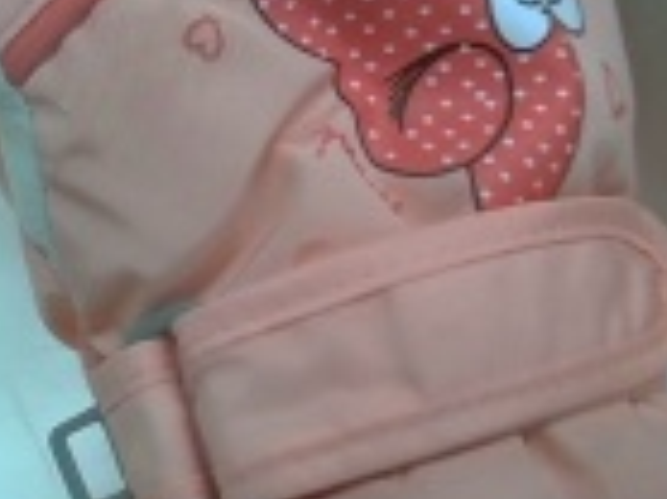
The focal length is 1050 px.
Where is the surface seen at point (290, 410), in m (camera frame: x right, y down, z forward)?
(-0.005, 0.016, 0.105)

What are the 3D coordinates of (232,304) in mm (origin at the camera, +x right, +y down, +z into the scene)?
(-11, 6, 107)

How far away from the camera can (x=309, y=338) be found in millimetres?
106

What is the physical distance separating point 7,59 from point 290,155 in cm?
3.1

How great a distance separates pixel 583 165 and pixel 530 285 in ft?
0.059

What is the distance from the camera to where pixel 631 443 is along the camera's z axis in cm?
11.8

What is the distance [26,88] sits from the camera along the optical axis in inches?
4.30

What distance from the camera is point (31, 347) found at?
0.189 meters

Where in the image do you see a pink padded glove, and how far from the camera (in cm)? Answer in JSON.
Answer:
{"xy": [386, 323], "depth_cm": 10.6}

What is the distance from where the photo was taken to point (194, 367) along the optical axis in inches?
4.25

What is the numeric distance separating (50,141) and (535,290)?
5.4 cm

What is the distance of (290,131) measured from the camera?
4.45 inches

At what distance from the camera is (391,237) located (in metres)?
0.108

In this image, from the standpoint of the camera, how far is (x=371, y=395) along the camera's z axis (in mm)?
105
